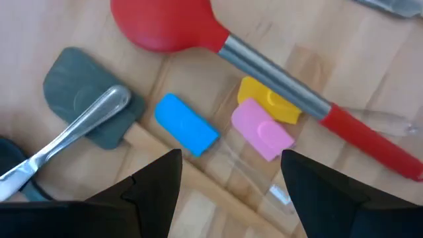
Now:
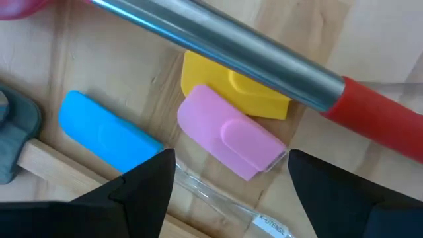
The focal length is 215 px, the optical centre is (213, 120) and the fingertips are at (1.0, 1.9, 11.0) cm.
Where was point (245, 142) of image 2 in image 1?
[271, 136]
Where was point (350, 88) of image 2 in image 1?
[334, 109]
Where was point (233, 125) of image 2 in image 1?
[266, 124]
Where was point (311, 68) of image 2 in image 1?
[315, 95]
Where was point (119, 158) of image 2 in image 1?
[189, 138]
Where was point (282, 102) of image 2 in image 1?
[295, 113]
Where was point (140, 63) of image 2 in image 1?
[213, 82]
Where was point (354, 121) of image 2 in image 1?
[336, 127]
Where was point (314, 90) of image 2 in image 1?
[315, 107]
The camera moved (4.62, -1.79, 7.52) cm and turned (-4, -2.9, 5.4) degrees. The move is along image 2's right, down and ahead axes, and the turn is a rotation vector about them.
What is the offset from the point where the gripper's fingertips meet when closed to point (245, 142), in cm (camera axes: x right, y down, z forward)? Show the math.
Match in image 1: (271, 136)
Lens distortion: small
With the camera's turn undone = (271, 136) rotated by (4, 2.9, -5.4) degrees = (283, 115)
Parallax in x = 283 - 245 = 38 px
Pixels from centre = 283 - 213 = 70 px
Depth = (focal length * move right - pixels from centre * move ahead) / parallax = (215 * 4.62 - 70 * 7.52) / 38 = (993.3 - 526.4) / 38 = 466.9 / 38 = 12.3 cm
Right of the camera = (x - centre x) * depth / focal length = (245 - 213) * 12.3 / 215 = 1.8 cm
Down from the camera = (y - centre y) * depth / focal length = (142 - 120) * 12.3 / 215 = 1.3 cm
Offset = (right, down, depth) - fingertips = (1.8, 1.3, 12.3) - (1.0, 1.9, 11.0) = (0.8, -0.6, 1.3) cm
Would closing now pinch that exact spot? maybe
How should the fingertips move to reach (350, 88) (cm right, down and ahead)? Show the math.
Match in image 1: (334, 109)
Lens distortion: small
With the camera's turn undone = (334, 109) rotated by (4, 2.9, -5.4) degrees = (347, 81)
Parallax in y = 81 - 88 = -7 px, too small to triangulate
Depth ~ 9.5 cm
Right of the camera = (x - centre x) * depth / focal length = (350 - 213) * 9.5 / 215 = 6.1 cm
Down from the camera = (y - centre y) * depth / focal length = (88 - 120) * 9.5 / 215 = -1.4 cm
Offset = (right, down, depth) - fingertips = (6.1, -1.4, 9.5) - (1.0, 1.9, 11.0) = (5.1, -3.3, -1.5) cm
Would closing now pinch that exact spot? no
